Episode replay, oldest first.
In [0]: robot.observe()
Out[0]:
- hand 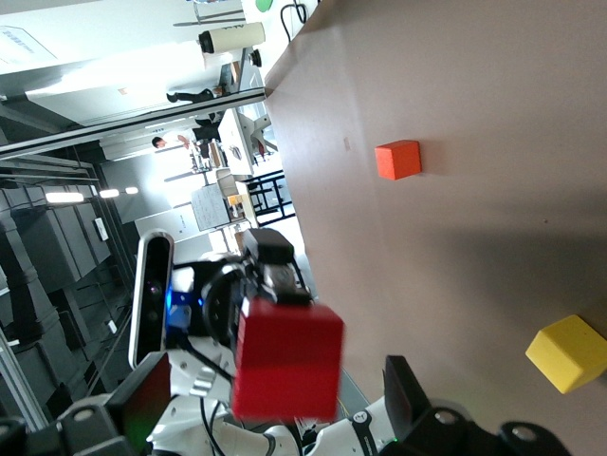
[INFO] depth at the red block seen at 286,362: 21.6 centimeters.
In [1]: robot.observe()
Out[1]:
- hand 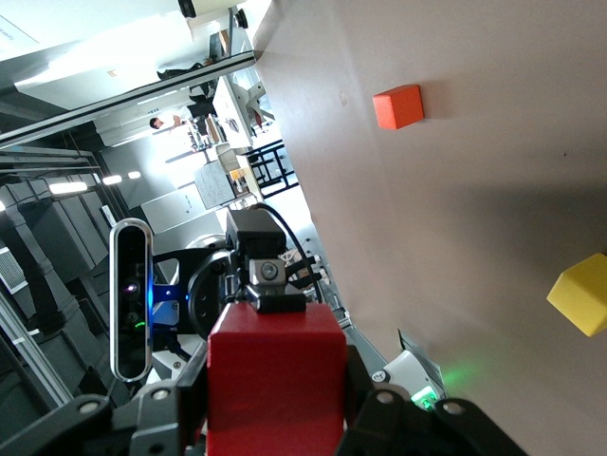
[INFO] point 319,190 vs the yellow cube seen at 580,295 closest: The yellow cube seen at 580,295.
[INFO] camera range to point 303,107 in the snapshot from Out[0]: 101.4 centimeters.
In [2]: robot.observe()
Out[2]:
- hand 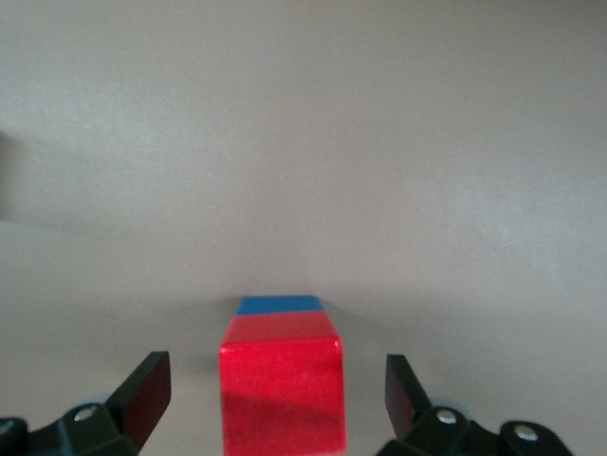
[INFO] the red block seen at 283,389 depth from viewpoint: 14.9 centimeters.
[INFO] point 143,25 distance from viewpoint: 22.9 centimeters.
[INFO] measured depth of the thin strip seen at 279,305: 21.5 centimeters.
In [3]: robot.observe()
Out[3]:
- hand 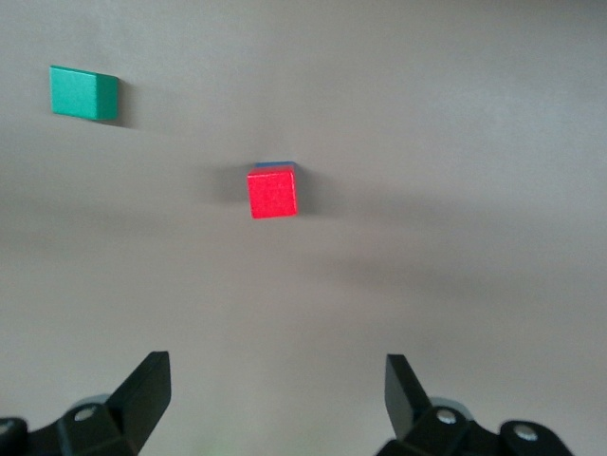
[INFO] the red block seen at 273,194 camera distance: 39.6 centimeters.
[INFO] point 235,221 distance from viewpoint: 49.8 centimeters.
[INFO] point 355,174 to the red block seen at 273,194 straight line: 13.7 centimeters.
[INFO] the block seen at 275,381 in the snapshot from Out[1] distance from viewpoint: 13.2 centimeters.
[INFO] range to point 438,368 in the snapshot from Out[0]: 71.3 centimeters.
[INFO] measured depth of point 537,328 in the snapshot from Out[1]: 48.6 centimeters.
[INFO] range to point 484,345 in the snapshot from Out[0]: 55.1 centimeters.
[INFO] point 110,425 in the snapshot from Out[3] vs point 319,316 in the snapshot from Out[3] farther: Point 319,316 in the snapshot from Out[3].
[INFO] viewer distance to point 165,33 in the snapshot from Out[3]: 42.5 centimeters.
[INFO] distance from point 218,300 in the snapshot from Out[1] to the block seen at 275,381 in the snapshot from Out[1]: 13.6 centimeters.
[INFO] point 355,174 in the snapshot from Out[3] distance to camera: 48.4 centimeters.
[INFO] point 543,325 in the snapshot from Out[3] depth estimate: 56.6 centimeters.
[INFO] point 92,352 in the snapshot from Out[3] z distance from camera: 55.4 centimeters.
